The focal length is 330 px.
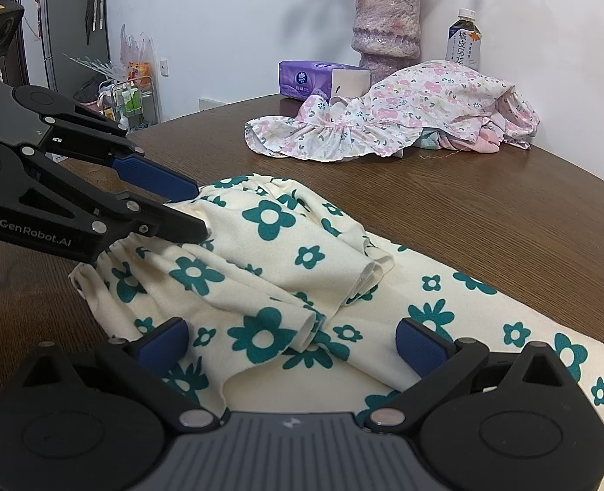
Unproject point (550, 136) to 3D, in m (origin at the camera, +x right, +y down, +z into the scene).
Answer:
(0.450, -0.196, 0.443)

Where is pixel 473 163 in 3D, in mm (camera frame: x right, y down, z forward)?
(209, -99, 353)

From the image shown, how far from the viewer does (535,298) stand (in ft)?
0.590

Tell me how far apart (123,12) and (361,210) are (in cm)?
226.3

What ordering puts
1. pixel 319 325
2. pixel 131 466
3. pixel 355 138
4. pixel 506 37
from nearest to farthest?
pixel 131 466 < pixel 319 325 < pixel 355 138 < pixel 506 37

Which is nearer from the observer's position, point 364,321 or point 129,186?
point 364,321

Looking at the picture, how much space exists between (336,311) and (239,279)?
0.164ft

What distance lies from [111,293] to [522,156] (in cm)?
52.6

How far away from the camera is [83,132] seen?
157 mm

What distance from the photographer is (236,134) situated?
39.9 centimetres

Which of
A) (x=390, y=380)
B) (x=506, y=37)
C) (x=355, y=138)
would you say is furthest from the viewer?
(x=506, y=37)

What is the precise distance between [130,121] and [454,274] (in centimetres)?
182.3

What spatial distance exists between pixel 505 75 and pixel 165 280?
626mm

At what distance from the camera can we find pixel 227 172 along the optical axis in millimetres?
308

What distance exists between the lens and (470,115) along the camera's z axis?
394 mm

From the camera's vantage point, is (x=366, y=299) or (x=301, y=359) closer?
(x=301, y=359)

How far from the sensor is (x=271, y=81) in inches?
35.53

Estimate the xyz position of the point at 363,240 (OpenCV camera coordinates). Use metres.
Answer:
(0.032, -0.003, 0.173)

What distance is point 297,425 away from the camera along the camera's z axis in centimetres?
5.4

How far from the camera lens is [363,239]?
173mm

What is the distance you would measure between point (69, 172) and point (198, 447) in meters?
0.137

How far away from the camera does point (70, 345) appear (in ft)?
0.469

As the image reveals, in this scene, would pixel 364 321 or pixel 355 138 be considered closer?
pixel 364 321
